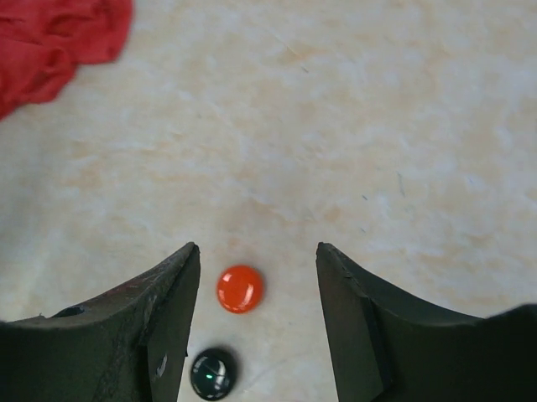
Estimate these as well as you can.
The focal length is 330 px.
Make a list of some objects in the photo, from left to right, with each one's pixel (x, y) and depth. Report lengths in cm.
red cloth: [43, 43], 47.9 cm
black ball: [213, 372], 31.6 cm
red ball: [240, 287], 33.1 cm

